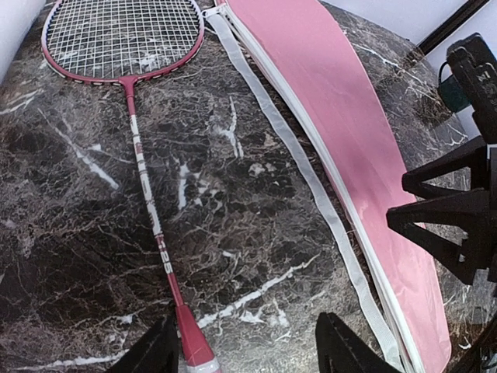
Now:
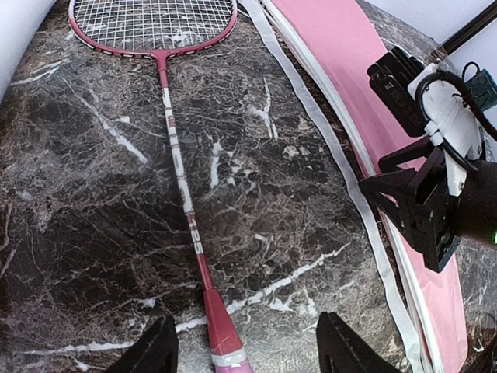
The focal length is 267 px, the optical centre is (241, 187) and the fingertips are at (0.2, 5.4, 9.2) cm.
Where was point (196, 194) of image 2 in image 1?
[165, 216]
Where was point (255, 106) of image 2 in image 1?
[221, 126]
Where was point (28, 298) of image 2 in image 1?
[17, 318]
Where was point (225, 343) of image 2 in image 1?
[197, 355]
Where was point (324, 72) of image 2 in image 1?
[290, 85]
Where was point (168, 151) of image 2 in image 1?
[137, 176]
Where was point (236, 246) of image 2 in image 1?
[205, 264]
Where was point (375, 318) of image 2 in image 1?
[349, 325]
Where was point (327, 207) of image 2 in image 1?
[294, 220]
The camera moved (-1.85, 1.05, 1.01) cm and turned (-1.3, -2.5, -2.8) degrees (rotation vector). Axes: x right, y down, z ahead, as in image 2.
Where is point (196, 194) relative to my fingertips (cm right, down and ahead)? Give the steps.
In image 1: (165, 216)
Lens distortion: too large to triangulate
Depth by eye ≈ 19.6 cm
Right of the camera = (x - centre x) × depth / focal length = (196 - 241) × 19.6 / 267 = -3.3 cm
Down from the camera = (y - centre y) × depth / focal length = (194 - 187) × 19.6 / 267 = 0.5 cm
From the fingertips = (right, down, depth) - fingertips = (-3.3, 0.5, 19.6) - (0.2, 5.4, 9.2) = (-3.5, -4.9, 10.4) cm
Is that point where the fingertips would close? no
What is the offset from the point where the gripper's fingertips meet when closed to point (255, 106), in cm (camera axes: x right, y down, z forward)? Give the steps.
In image 1: (221, 126)
Lens distortion: too large to triangulate
Depth by eye ≈ 23.7 cm
Right of the camera ≈ 1.3 cm
Down from the camera ≈ -7.4 cm
From the fingertips = (right, down, depth) - fingertips = (1.3, -7.4, 23.7) - (0.2, 5.4, 9.2) = (1.1, -12.8, 14.5) cm
Is that point where the fingertips would close? no
